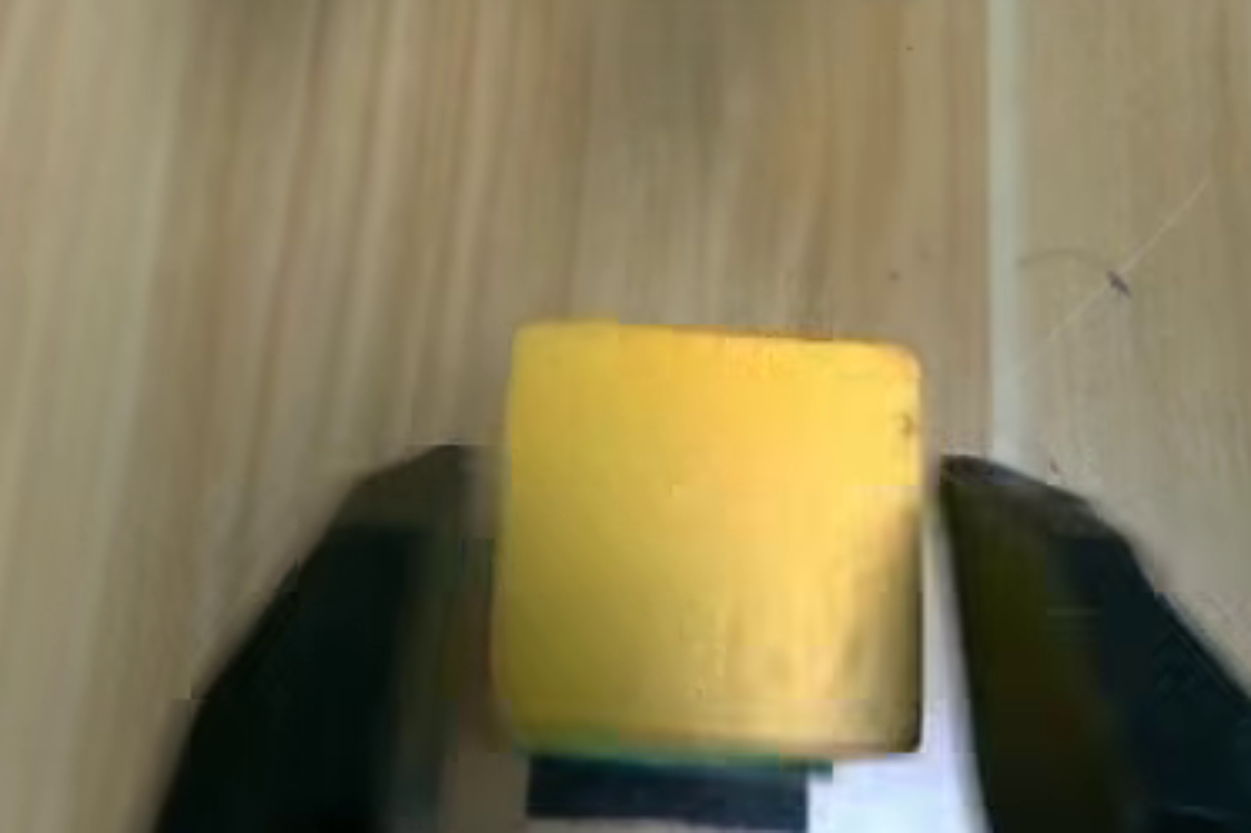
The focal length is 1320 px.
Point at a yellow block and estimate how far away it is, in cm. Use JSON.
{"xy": [710, 490], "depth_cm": 11.7}
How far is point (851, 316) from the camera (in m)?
0.259
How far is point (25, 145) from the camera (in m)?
0.269
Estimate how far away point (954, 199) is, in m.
0.265
